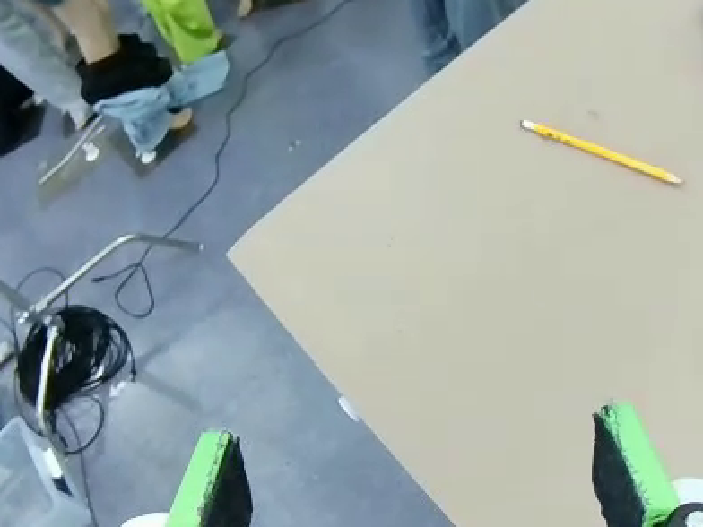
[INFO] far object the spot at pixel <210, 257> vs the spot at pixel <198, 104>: spot at pixel <198, 104>
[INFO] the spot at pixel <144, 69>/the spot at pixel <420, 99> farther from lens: spot at pixel <144, 69>
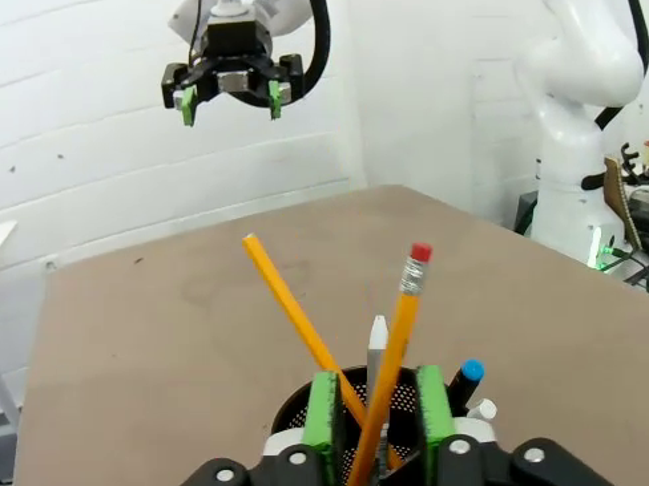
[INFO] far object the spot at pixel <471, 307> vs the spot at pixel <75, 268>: spot at pixel <75, 268>
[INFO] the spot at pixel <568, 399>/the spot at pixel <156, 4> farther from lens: spot at pixel <156, 4>
